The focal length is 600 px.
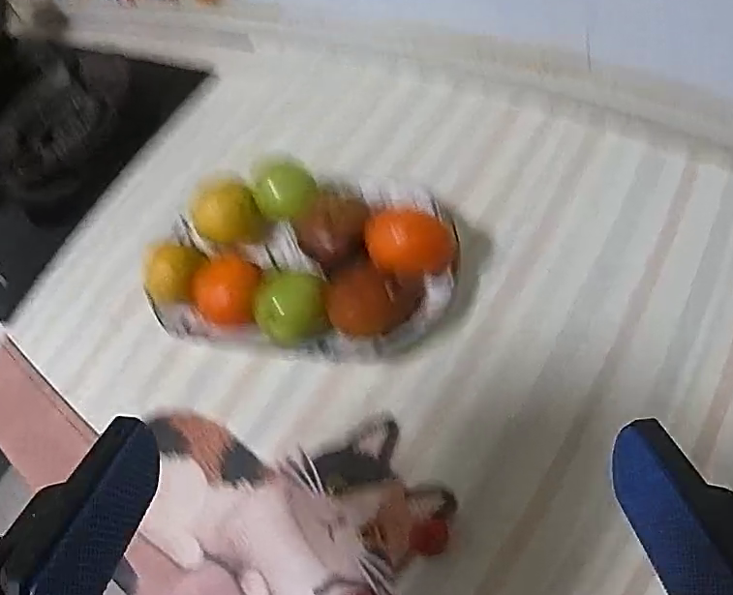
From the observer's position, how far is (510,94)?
55.0cm

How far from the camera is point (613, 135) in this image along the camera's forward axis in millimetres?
497

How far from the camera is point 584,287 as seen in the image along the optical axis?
1.431 ft

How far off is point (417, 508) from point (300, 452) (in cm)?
9.8

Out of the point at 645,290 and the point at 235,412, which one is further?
the point at 235,412

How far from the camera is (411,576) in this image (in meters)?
0.368

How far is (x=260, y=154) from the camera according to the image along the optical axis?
60.2 centimetres

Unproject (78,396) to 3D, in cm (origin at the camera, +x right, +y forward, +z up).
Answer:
(-26.9, 51.1, -9.5)

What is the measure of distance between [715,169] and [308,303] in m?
0.364

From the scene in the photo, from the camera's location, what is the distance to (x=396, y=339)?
42.8 centimetres

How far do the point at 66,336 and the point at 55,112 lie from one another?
0.373 m

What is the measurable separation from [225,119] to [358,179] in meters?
0.206

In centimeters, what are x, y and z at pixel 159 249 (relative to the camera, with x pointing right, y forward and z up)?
(-17.5, 48.3, 3.9)

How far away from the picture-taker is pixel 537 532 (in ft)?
1.182

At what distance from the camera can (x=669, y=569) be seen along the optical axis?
0.082 metres

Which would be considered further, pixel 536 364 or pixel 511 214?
pixel 511 214

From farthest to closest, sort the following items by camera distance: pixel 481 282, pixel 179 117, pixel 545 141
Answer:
pixel 179 117 → pixel 545 141 → pixel 481 282

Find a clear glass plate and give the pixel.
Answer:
[439,296]
